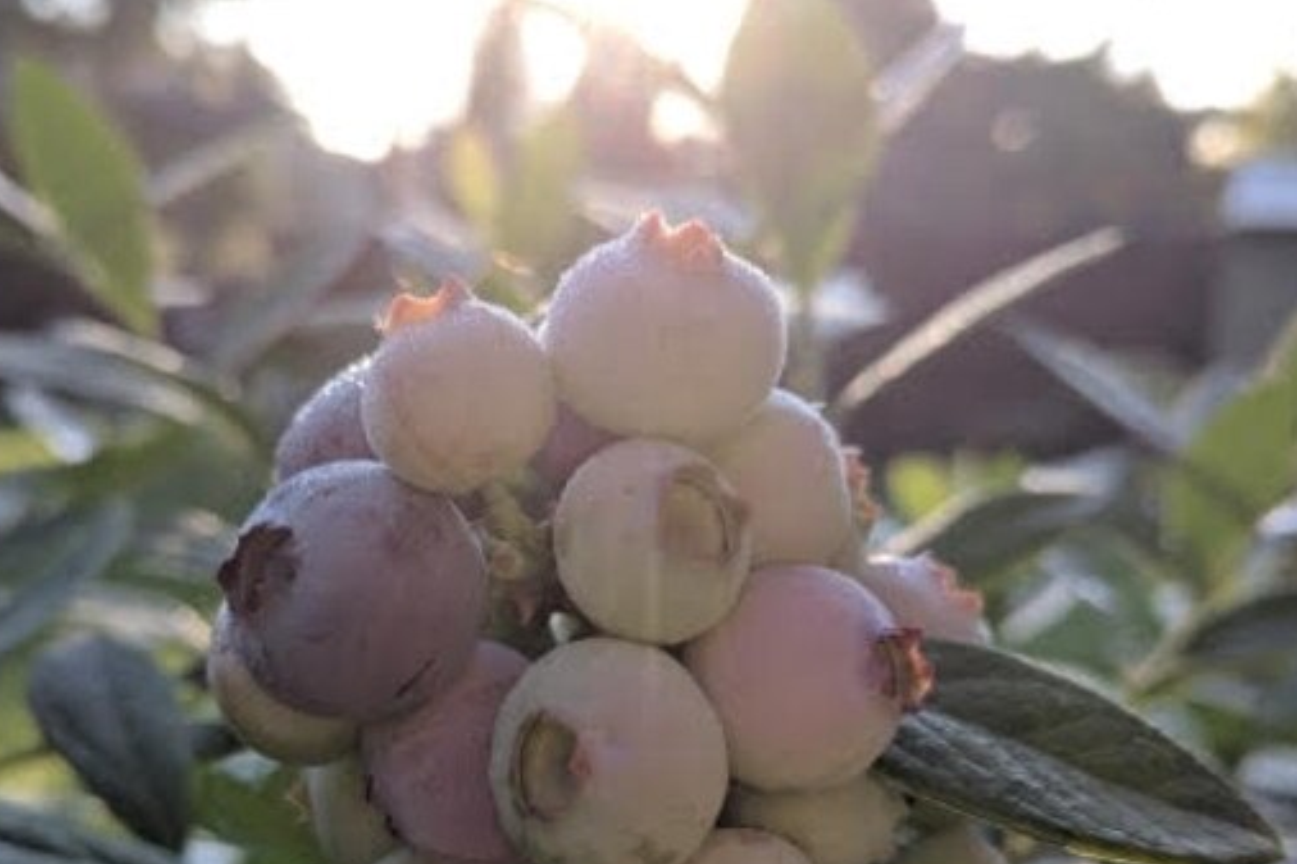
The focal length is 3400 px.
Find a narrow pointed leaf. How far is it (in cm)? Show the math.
Pixel: (1070, 770)
Edge pixels: (916, 714), (1280, 852)
Span in the image = √((1280 − 916)² + (852 − 714)²) = 389 px
True span ≈ 2.2 cm
Distance from the camera = focal length × true span ÷ span in the image = 3400 × 2.2 ÷ 389 = 19.2 cm
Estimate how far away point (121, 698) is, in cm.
23.8
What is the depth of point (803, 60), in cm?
25.4
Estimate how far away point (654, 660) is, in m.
0.183
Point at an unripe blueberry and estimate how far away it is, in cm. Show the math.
Pixel: (355, 593)
Edge pixels: (224, 562), (480, 619)
Span in the image = √((480 − 224)² + (619 − 562)²) = 262 px
True span ≈ 1.4 cm
Distance from the camera = focal length × true span ÷ span in the image = 3400 × 1.4 ÷ 262 = 18.2 cm
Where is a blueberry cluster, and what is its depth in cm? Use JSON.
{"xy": [601, 662], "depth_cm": 18.2}
